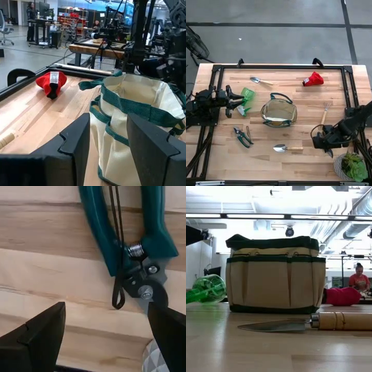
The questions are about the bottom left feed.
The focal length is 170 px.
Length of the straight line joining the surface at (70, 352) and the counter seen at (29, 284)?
0.109 metres

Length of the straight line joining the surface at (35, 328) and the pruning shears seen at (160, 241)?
0.086 metres

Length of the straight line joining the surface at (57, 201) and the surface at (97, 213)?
0.032 metres

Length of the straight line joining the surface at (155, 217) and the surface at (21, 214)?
0.093 metres

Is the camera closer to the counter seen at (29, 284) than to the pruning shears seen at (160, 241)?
No

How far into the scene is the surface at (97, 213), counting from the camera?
0.100 metres

